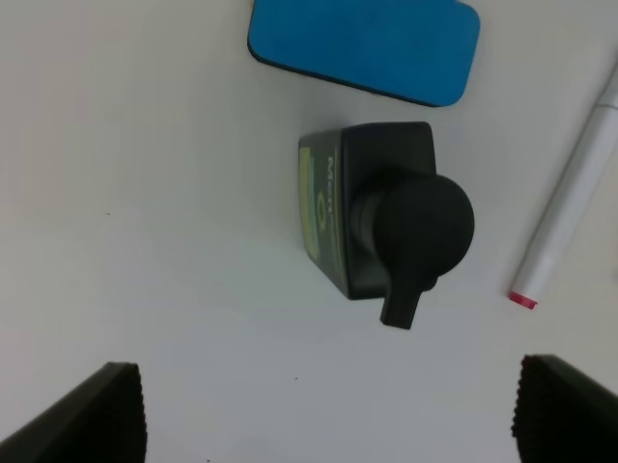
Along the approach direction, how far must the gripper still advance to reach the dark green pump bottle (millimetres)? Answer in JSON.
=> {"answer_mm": 60}
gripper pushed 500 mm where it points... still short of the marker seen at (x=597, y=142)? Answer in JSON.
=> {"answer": false}
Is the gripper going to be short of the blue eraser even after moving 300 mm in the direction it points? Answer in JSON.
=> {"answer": false}
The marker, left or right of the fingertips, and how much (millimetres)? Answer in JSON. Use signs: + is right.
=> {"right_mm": 151}
